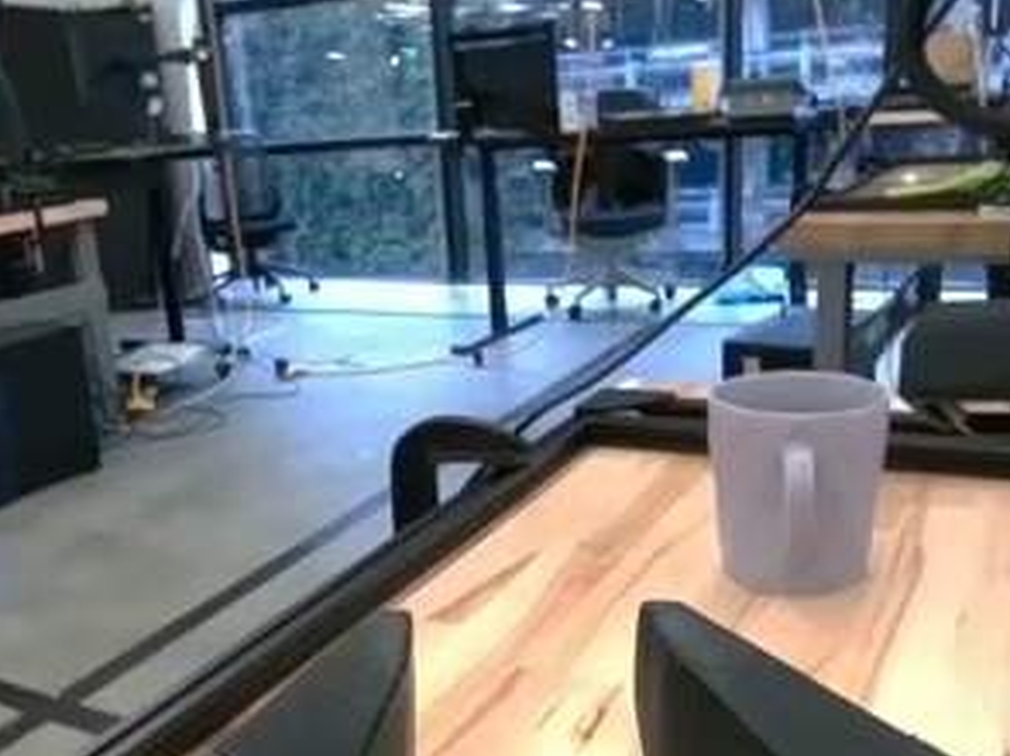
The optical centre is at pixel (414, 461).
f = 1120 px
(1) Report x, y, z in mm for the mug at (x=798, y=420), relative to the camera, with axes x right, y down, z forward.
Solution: (190, -20, 551)
